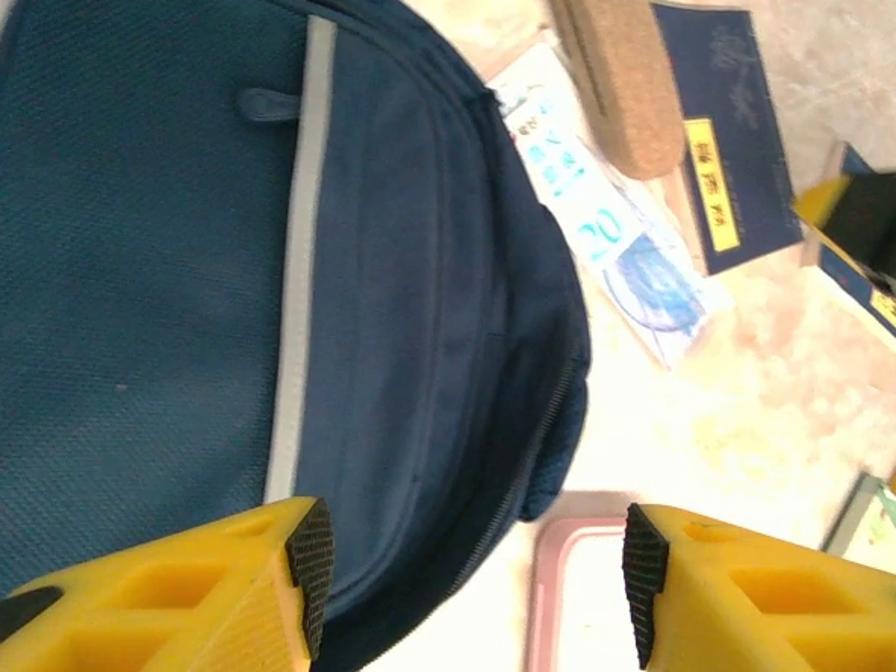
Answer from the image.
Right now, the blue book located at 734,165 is forty-two centimetres from the gripper tips.
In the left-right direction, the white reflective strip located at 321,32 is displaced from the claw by six centimetres to the left.
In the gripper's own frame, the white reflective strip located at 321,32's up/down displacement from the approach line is seven centimetres up.
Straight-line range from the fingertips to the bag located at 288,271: fifteen centimetres.
